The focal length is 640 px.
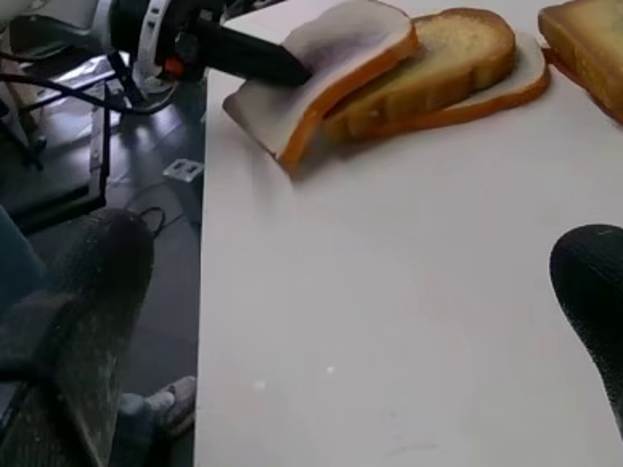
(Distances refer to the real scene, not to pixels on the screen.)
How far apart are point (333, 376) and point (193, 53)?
0.229 m

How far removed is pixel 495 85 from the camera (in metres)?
0.384

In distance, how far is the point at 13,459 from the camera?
60 millimetres

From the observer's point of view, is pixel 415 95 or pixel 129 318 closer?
pixel 129 318

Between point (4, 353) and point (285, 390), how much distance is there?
0.687ft

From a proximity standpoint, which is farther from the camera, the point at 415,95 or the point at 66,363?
the point at 415,95

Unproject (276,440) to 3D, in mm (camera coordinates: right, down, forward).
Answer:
(-14, 82, 250)

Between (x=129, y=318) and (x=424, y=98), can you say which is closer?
(x=129, y=318)

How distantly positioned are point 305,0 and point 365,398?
1.565 feet

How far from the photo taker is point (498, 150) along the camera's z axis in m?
0.352

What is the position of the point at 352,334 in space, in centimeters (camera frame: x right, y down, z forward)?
(1.8, 4.5, 28.1)

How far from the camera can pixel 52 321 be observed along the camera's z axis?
72 millimetres

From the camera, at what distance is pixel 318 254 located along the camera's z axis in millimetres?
329

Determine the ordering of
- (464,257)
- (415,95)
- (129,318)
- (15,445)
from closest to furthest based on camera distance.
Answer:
(15,445)
(129,318)
(464,257)
(415,95)

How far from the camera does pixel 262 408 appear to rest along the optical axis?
265mm

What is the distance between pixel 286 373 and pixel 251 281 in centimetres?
6.7

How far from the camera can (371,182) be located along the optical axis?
0.362 meters

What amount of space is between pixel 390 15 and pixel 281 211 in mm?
154

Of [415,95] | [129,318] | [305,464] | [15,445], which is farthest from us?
[415,95]

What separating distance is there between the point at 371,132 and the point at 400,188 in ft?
0.169

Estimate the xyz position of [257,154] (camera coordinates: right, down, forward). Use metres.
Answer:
(-0.036, -0.052, 0.418)

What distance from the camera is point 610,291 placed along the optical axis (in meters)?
0.086

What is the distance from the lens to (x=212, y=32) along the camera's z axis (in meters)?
0.389
